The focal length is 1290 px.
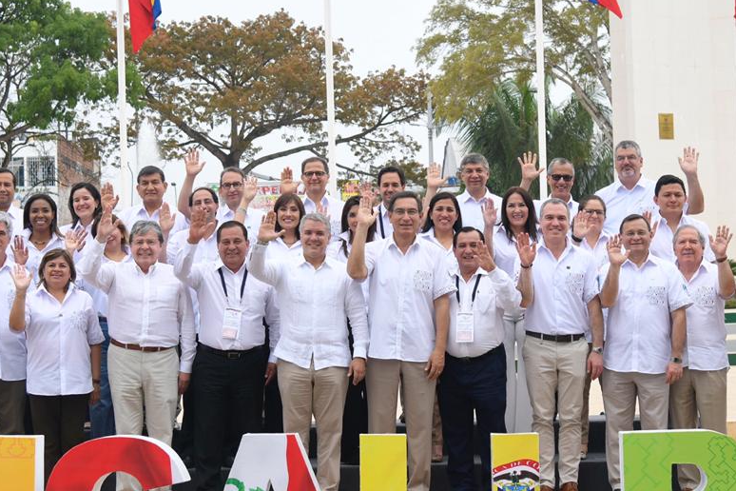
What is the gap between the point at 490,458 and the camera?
827cm

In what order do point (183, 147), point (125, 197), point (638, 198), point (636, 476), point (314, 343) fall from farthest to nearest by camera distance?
point (183, 147) > point (125, 197) > point (638, 198) > point (314, 343) > point (636, 476)

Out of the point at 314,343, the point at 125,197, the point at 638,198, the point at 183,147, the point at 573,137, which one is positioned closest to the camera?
the point at 314,343

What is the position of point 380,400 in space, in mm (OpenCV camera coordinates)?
(82, 998, 8367)

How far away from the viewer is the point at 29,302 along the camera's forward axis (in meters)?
8.34

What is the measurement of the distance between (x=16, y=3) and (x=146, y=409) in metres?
38.4

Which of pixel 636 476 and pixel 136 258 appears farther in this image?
pixel 136 258

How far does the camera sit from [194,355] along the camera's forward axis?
8.53 meters

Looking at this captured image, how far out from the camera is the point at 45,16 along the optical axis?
44239mm

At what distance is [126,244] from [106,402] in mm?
1124

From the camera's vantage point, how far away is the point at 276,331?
859 cm

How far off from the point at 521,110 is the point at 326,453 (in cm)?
2289

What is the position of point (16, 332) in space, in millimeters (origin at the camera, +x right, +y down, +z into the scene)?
(-2297, 569, 8406)

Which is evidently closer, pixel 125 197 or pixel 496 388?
pixel 496 388

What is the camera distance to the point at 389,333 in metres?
8.28

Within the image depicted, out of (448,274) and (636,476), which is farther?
(448,274)

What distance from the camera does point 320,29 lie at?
42746 mm

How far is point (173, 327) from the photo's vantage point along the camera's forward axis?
27.5 feet

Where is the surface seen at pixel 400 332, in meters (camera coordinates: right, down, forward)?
(0.21, 0.56, 8.28)

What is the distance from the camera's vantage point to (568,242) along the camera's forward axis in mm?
8693

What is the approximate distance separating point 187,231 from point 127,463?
7.75 ft

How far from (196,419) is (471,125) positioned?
2376 cm

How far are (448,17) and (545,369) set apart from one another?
31.9 meters
